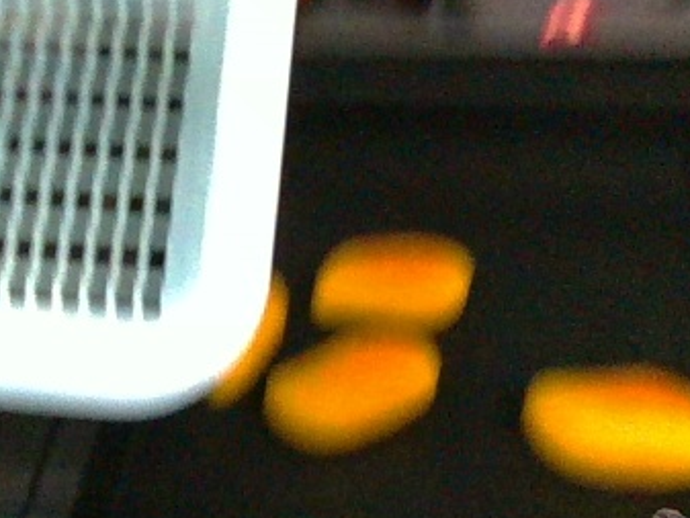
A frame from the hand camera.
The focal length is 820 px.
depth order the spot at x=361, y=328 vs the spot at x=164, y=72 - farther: the spot at x=361, y=328
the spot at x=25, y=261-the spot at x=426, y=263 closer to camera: the spot at x=25, y=261
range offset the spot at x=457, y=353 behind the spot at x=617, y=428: 0.09m
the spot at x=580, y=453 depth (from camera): 0.53m
